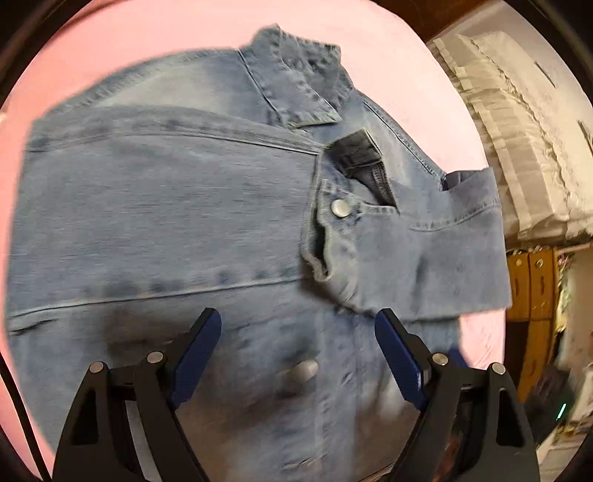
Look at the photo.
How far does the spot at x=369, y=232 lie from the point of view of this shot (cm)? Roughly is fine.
21 cm.
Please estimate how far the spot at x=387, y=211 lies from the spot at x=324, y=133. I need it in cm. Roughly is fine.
It comes to 11 cm.
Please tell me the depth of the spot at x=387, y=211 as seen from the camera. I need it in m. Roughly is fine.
It's roughly 0.23 m from the lens.
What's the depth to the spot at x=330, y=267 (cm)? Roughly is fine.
Approximately 18 cm.
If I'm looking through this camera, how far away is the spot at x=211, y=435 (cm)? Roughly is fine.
Roughly 13 cm from the viewpoint.
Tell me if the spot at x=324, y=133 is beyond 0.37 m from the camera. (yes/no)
No
